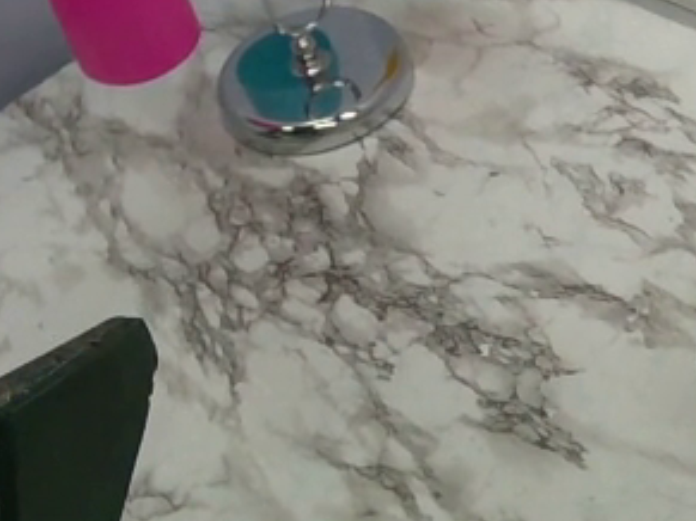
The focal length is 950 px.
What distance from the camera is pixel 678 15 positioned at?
68.2 cm

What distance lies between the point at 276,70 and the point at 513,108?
0.593ft

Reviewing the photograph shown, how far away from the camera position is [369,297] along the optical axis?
22.97 inches

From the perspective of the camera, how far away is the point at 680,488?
462mm

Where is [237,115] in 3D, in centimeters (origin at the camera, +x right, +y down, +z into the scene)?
(-7.8, -10.5, 69.5)

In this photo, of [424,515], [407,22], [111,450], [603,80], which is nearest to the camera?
[111,450]

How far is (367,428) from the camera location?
0.527 m

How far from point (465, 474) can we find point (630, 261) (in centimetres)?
16.5

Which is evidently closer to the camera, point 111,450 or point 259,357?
point 111,450

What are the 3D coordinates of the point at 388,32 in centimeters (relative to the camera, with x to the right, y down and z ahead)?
(3.2, -17.4, 71.2)

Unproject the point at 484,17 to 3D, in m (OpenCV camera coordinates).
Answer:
(0.107, -0.190, 0.725)

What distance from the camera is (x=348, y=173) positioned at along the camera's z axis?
0.653 metres

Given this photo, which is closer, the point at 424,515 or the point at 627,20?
the point at 424,515

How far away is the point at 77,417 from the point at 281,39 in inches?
24.63

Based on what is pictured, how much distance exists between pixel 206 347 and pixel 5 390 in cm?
47.8

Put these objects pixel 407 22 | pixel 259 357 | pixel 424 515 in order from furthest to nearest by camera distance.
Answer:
pixel 407 22, pixel 259 357, pixel 424 515

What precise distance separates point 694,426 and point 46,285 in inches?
16.65

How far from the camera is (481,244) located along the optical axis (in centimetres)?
58.8

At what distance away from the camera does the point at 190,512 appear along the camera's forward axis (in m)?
0.524

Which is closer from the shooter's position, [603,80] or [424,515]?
[424,515]

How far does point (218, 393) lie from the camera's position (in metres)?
0.566

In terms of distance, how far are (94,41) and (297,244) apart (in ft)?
0.576

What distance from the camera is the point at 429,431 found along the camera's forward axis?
518 mm
